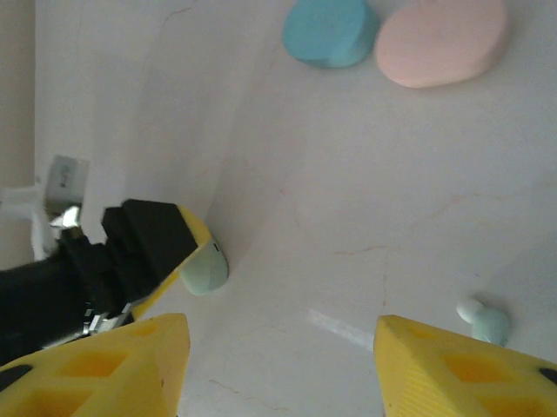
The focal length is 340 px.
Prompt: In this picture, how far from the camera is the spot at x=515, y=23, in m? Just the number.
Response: 0.163

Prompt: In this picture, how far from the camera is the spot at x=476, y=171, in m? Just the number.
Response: 0.175

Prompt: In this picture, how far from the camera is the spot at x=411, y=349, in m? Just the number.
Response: 0.071

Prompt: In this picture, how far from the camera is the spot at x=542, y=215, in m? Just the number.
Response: 0.159

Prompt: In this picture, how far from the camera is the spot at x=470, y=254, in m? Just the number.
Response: 0.179

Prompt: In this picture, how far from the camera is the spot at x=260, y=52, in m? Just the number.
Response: 0.265

